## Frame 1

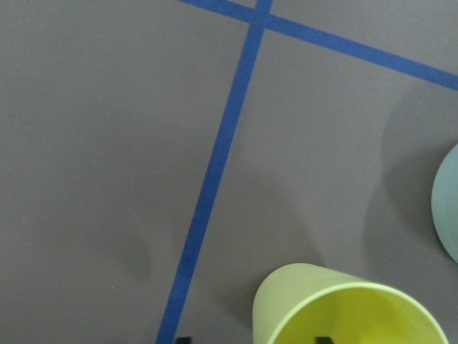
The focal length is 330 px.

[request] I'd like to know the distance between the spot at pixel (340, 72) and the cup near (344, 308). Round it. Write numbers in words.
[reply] Fourteen centimetres
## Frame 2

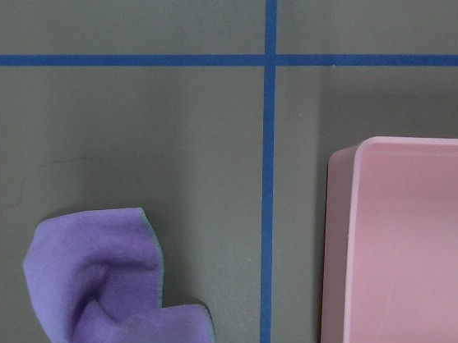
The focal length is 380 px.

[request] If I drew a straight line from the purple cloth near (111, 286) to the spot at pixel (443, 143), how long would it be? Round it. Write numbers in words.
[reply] Twenty-nine centimetres
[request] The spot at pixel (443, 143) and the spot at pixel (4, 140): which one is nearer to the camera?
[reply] The spot at pixel (443, 143)
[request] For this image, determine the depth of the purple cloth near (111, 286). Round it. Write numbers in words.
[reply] Thirty-four centimetres
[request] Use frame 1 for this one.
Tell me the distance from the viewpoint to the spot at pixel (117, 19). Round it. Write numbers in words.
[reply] Twenty centimetres
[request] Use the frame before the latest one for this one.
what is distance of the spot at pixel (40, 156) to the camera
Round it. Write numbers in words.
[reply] Twenty centimetres
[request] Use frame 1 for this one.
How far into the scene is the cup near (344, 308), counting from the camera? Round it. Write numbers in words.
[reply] Twenty centimetres
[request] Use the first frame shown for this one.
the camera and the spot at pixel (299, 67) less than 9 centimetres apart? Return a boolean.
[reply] False
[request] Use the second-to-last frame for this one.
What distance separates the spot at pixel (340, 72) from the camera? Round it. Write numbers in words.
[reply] Twenty-one centimetres
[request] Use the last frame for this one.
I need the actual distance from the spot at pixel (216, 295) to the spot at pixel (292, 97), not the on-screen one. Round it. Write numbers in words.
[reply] Twenty centimetres
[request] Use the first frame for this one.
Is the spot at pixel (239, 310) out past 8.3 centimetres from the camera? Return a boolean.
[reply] True
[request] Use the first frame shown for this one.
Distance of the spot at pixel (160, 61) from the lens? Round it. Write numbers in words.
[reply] Twenty centimetres
